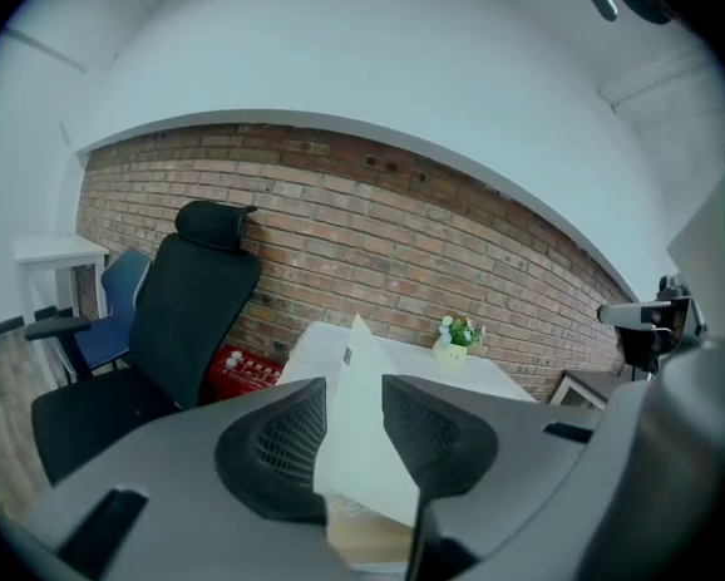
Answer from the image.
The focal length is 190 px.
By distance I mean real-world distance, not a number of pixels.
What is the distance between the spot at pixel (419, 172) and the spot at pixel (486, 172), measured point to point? 9.2 inches
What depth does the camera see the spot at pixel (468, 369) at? 24.9 inches
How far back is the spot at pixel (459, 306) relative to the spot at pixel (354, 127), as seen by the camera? 9.0 inches
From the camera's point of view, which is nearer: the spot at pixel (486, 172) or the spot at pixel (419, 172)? the spot at pixel (486, 172)
